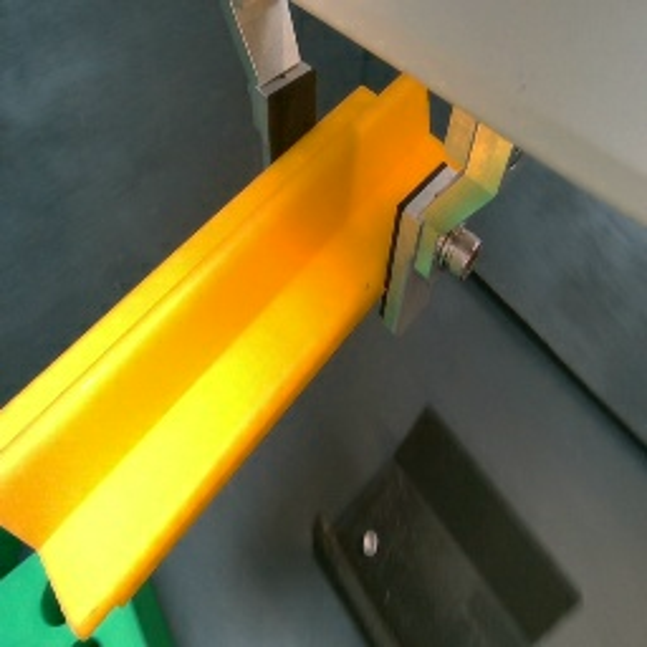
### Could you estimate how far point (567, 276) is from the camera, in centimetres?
31.6 centimetres

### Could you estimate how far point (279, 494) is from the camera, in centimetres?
28.4 centimetres

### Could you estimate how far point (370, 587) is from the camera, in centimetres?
25.2 centimetres

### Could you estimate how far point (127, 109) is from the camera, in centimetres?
31.8 centimetres

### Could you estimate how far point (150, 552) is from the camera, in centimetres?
9.6 centimetres

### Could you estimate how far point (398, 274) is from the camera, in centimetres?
11.2 centimetres

